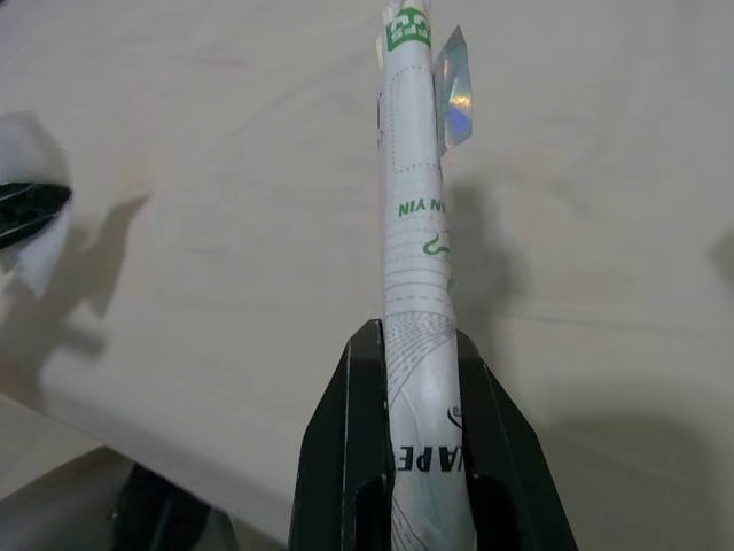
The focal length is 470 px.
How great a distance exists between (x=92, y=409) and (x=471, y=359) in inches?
9.38

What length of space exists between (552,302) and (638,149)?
91mm

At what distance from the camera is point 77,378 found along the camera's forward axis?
25.8 centimetres

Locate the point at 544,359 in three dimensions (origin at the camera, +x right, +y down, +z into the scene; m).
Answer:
(0.065, 0.033, 0.170)

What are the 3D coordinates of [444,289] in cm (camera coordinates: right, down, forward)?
(1.3, 0.4, 8.2)

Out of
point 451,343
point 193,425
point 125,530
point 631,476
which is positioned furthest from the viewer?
point 125,530

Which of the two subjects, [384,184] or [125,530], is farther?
[125,530]

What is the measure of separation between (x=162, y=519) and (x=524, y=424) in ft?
1.11

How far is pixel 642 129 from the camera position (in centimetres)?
21.8

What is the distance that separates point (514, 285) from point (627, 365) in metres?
0.05

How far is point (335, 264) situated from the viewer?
0.761ft

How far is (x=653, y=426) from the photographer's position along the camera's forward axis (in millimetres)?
147

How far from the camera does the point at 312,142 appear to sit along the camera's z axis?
0.992 ft

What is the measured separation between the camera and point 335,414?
0.07 meters

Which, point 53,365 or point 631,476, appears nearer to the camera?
point 631,476

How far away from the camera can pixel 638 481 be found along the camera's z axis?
0.14 meters

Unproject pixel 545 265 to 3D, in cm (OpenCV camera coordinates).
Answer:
(7.4, -0.2, 19.2)

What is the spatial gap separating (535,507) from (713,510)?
0.362ft

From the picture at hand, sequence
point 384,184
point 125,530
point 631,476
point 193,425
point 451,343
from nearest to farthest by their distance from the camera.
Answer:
point 451,343 < point 384,184 < point 631,476 < point 193,425 < point 125,530

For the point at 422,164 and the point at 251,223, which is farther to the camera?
the point at 251,223

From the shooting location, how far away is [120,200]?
0.34 m

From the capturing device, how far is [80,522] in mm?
294

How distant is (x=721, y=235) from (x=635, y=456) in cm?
9.2
